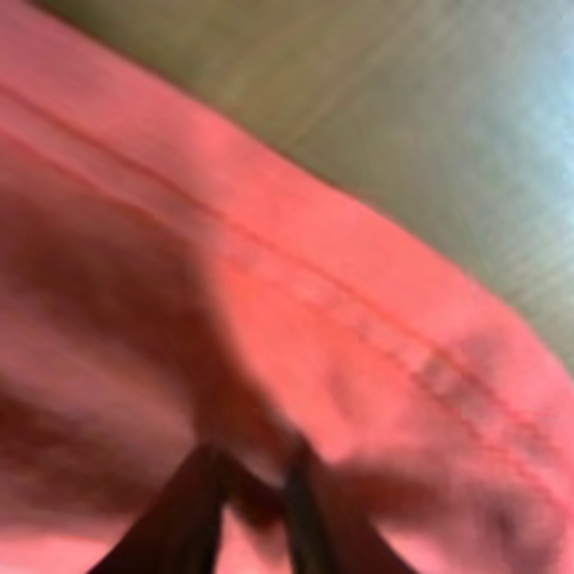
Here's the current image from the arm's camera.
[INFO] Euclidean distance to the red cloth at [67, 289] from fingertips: 4.7 cm
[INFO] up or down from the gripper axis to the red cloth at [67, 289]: up
